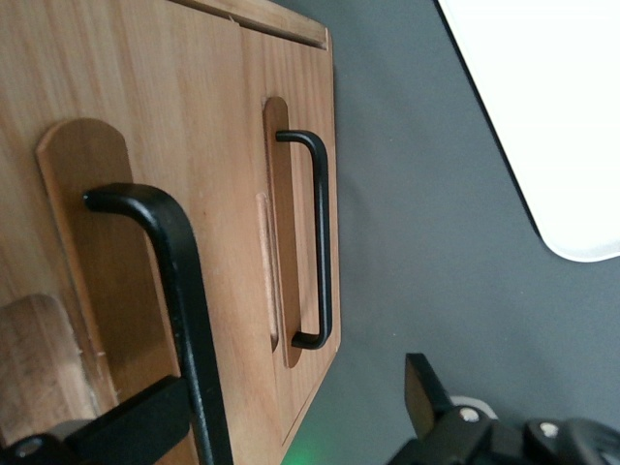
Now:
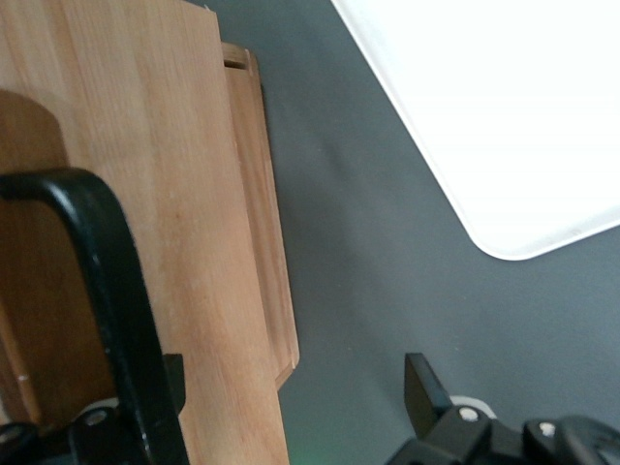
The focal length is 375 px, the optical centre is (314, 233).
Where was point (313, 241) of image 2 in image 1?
[370, 231]
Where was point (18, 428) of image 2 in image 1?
on the gripper
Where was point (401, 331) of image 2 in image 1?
[452, 323]
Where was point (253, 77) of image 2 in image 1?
[329, 58]
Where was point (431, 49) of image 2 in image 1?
[531, 50]
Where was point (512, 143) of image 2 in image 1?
[599, 152]
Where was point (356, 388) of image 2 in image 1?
[396, 374]
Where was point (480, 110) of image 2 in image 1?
[572, 117]
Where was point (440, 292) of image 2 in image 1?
[498, 288]
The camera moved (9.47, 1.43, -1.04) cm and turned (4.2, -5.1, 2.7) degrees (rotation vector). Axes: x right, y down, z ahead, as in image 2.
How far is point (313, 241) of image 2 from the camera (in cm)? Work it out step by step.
In image 1: (370, 231)
Lens distortion: small
With the camera's turn undone = (370, 231) rotated by (-4.2, 5.1, -2.7) degrees = (405, 255)
Disparity in x = 405 − 313 = 92 px
Pixels from centre = 405 − 314 = 91 px
Depth = (focal length × move right − pixels from centre × move ahead) ÷ disparity = (375 × 9.47 − 91 × (-1.04)) ÷ 92 = (3551.25 − (-94.64)) ÷ 92 = 3645.89 ÷ 92 = 39.6 cm
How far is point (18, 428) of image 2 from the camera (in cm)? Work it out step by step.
In image 1: it moves with the camera, so can't triangulate
Depth ≈ 9.4 cm
